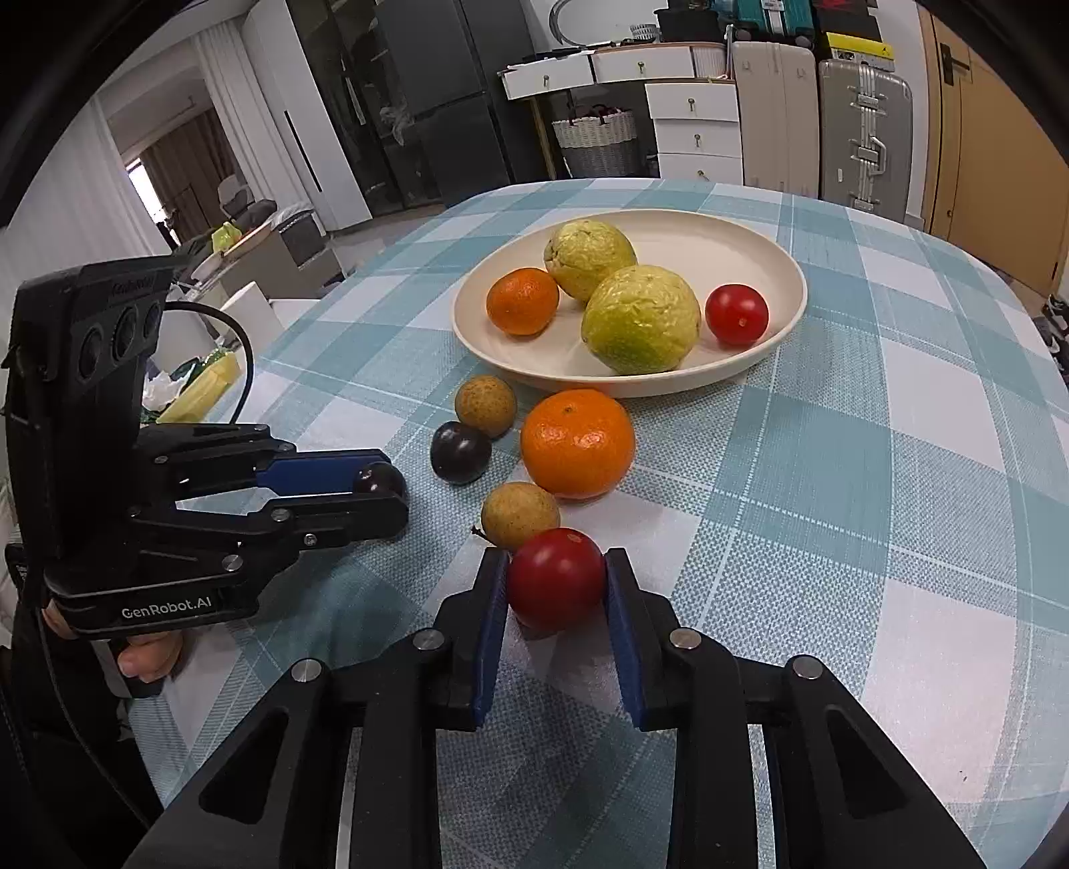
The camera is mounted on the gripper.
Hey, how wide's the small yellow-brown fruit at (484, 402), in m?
0.027 m
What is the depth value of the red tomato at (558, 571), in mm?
107 mm
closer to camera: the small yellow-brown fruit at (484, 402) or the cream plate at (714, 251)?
the small yellow-brown fruit
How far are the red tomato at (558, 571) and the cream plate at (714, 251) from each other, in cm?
23.5 cm
